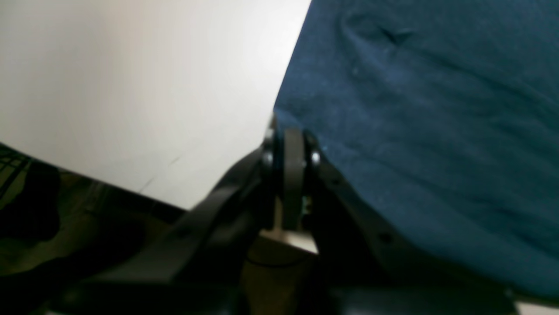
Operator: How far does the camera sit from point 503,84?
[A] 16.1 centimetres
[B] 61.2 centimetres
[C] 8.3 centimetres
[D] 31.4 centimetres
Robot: A
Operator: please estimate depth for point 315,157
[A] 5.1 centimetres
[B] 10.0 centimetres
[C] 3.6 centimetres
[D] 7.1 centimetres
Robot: B
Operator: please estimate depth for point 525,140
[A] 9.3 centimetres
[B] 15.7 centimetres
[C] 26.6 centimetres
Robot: B
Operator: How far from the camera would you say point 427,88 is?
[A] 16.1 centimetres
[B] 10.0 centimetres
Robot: A
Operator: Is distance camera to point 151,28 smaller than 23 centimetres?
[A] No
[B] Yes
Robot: B
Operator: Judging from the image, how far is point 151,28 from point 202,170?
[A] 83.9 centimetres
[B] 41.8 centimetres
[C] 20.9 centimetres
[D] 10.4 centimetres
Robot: D
